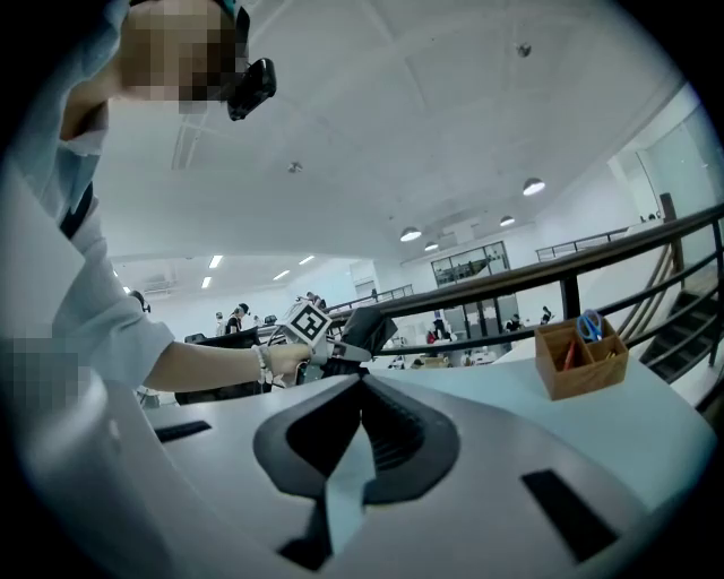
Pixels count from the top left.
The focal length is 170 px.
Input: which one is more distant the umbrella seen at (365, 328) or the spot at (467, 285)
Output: the spot at (467, 285)
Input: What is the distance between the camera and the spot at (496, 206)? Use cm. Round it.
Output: 487 cm
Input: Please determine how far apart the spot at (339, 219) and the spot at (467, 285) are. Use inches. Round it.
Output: 158 in
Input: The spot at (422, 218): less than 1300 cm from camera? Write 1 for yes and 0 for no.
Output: 1
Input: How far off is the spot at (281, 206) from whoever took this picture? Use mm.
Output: 2787 mm
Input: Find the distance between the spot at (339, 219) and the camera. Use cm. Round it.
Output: 404 cm
